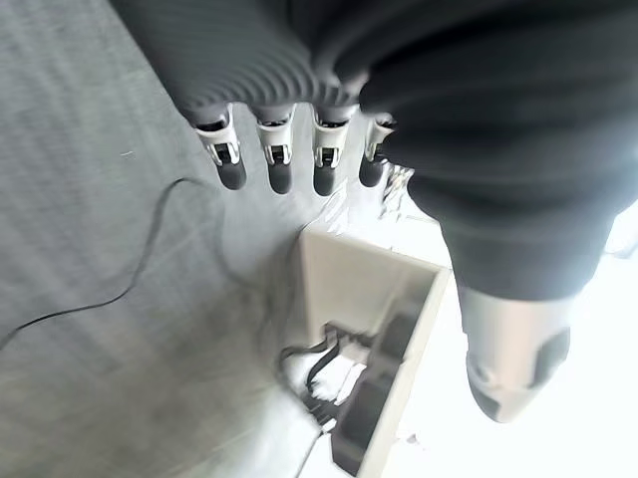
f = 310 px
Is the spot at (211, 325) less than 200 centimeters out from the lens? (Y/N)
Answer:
Y
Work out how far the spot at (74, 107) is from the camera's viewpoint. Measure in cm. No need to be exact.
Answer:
59 centimeters
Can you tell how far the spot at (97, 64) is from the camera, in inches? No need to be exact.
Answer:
24 inches
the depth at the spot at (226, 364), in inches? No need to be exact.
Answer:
52 inches
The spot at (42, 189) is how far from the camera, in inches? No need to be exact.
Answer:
23 inches
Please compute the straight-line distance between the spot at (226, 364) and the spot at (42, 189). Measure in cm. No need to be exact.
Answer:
95 centimeters
